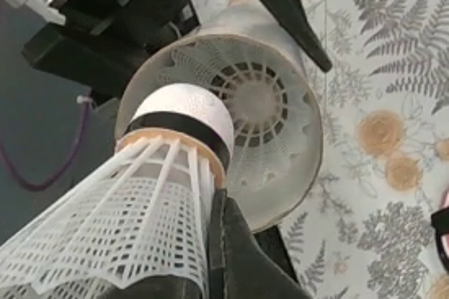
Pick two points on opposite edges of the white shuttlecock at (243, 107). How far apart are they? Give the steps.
Real size ≈ 6.1 cm
Edge pixels: (164, 49), (319, 163)
Size in pixels = √((319 − 164)² + (163 − 49)²) = 192 px
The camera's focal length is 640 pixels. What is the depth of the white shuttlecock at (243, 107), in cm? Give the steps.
Depth = focal length × real size / size in pixels = 640 × 6.1 / 192 = 20.3 cm
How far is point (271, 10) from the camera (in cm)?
30.4
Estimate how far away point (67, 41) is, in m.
0.28
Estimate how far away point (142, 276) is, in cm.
9.4
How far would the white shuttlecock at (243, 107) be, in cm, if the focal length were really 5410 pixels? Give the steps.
Depth = focal length × real size / size in pixels = 5410 × 6.1 / 192 = 171.9 cm
